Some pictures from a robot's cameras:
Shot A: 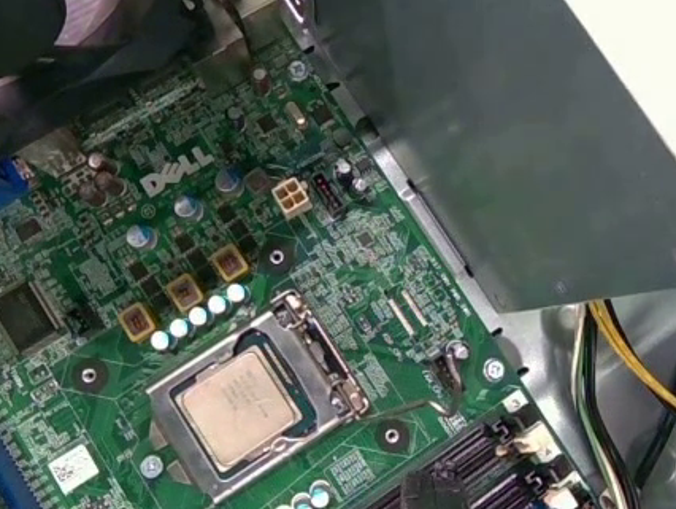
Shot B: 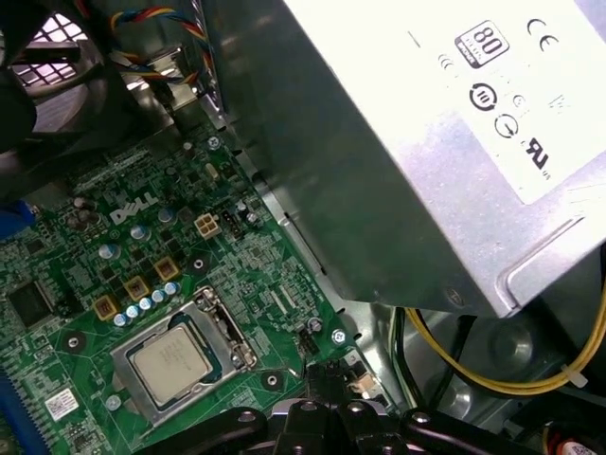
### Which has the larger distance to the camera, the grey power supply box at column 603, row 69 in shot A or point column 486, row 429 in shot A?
point column 486, row 429 in shot A

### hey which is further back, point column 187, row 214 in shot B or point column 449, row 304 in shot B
point column 187, row 214 in shot B

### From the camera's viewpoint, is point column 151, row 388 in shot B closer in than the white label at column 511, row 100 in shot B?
No

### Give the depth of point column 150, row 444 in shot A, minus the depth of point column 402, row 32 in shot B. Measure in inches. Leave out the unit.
5.4

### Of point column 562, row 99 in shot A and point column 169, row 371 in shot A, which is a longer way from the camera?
point column 169, row 371 in shot A

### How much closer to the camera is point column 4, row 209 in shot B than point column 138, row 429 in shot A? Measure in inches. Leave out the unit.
1.5

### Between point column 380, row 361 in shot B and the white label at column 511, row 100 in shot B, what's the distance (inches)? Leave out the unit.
6.8

